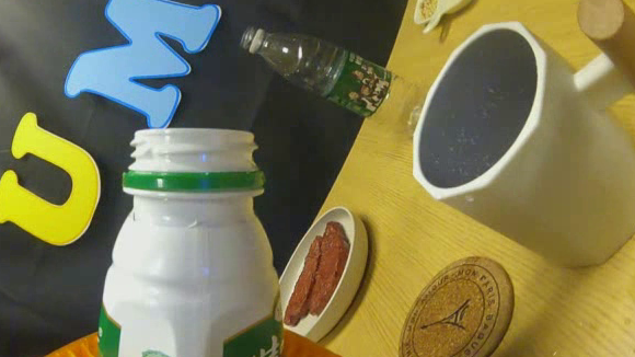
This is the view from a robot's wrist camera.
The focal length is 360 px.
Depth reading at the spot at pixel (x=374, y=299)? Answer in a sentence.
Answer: The camera sees the spot at pixel (x=374, y=299) at a depth of 29.5 cm.
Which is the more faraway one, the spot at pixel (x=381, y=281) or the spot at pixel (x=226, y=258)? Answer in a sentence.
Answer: Between the spot at pixel (x=381, y=281) and the spot at pixel (x=226, y=258), the one lying at greater depth is the spot at pixel (x=381, y=281).
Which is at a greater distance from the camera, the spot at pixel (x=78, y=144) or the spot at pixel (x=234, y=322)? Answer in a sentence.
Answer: Of the two, the spot at pixel (x=78, y=144) and the spot at pixel (x=234, y=322), the farther is the spot at pixel (x=78, y=144).
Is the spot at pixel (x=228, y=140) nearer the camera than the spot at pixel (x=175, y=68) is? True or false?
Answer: True.
